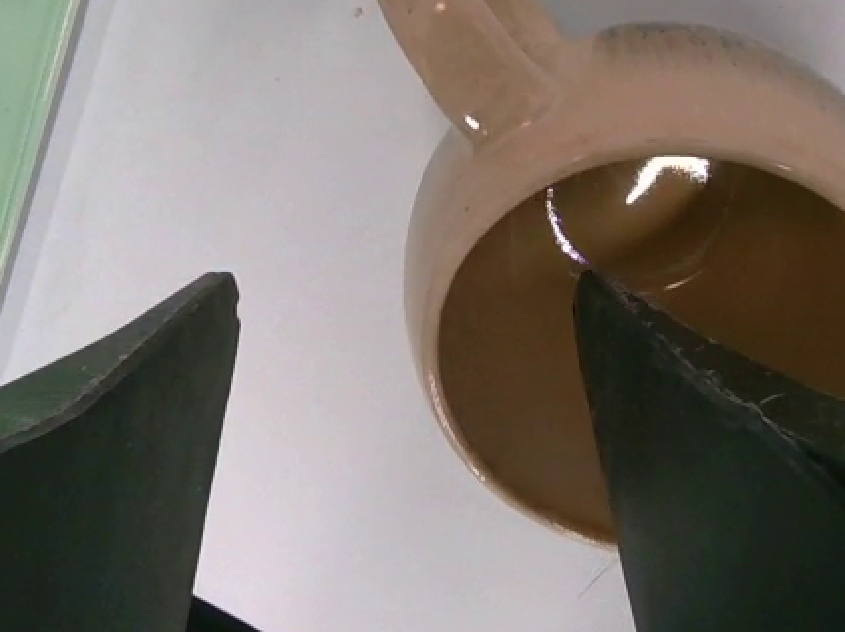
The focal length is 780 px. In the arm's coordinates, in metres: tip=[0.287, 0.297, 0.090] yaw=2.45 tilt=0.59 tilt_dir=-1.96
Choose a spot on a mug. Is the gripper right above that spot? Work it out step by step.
Mug: pixel (680, 237)
Going straight down, the gripper lands at: (404, 289)
Error right in the image ≈ 0.060 m
Error up in the image ≈ -0.011 m (as if seen from straight overhead; perspective puts the point's pixel above the landing spot)
Image right, in the arm's axes = (cos(yaw), sin(yaw)) = (cos(2.45), sin(2.45)) = (-0.770, 0.638)
Image up, in the arm's axes = (-sin(yaw), cos(yaw)) = (-0.638, -0.770)
Move = error right * image right + error up * image up = 0.060 * (-0.770, 0.638) + (-0.011) * (-0.638, -0.770) = (-0.039, 0.047) m
Target = tip + move = (0.287, 0.297) + (-0.039, 0.047) = (0.248, 0.344) m
Length of the move = sqrt((-0.039)^2 + 0.047^2) = 0.061 m
Lined up (within 0.02 m)? 0.061 >= 0.02, so no
